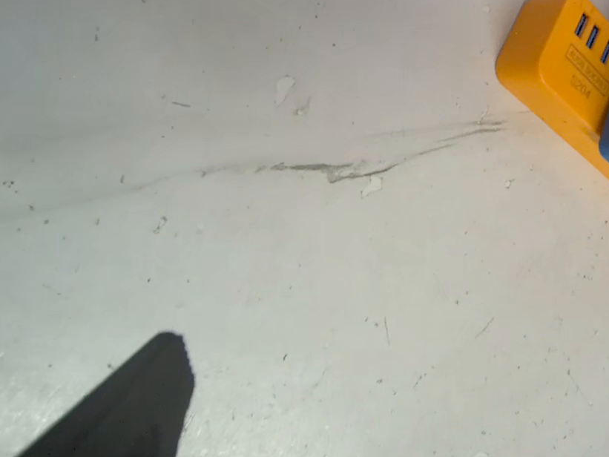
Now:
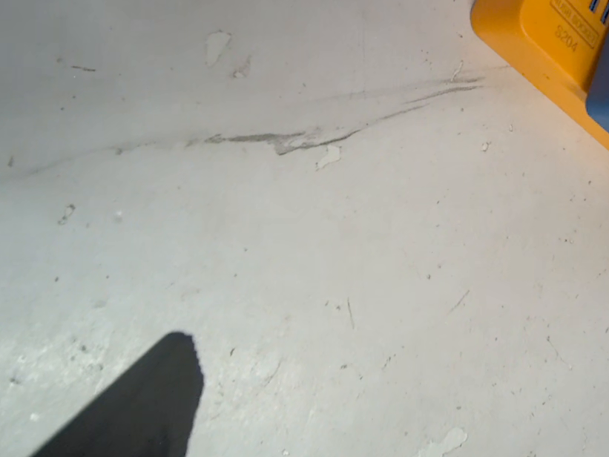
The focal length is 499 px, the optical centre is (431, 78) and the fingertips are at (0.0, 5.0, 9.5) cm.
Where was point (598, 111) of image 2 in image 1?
out of view
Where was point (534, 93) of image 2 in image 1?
[552, 136]
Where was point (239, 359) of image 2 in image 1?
[289, 365]
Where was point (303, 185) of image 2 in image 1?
[349, 211]
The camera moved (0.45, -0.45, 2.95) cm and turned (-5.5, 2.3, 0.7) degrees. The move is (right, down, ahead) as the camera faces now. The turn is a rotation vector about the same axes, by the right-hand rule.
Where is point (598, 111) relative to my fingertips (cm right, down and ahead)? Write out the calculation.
Match in image 1: out of view, so can't triangulate
Depth by eye ≈ 21.2 cm
Right of the camera = (x - centre x) × depth / focal length = (598 - 431) × 21.2 / 499 = 7.1 cm
Down from the camera = (y - centre y) × depth / focal length = (111 - 78) × 21.2 / 499 = 1.4 cm
Offset = (right, down, depth) - fingertips = (7.1, 1.4, 21.2) - (0.0, 5.0, 9.5) = (7.1, -3.6, 11.7) cm
Is that point where the fingertips would close? no
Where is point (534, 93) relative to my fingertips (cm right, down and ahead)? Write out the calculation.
Match in image 1: (552, 136)
Lens distortion: small
With the camera's turn undone = (552, 136) rotated by (5.5, -2.3, -0.7) degrees = (531, 86)
Disparity in y = 86 - 93 = -7 px, too small to triangulate
Depth by eye ≈ 24.0 cm
Right of the camera = (x - centre x) × depth / focal length = (534 - 431) × 24.0 / 499 = 5.0 cm
Down from the camera = (y - centre y) × depth / focal length = (93 - 78) × 24.0 / 499 = 0.7 cm
Offset = (right, down, depth) - fingertips = (5.0, 0.7, 24.0) - (0.0, 5.0, 9.5) = (5.0, -4.3, 14.5) cm
Is that point where the fingertips would close? no
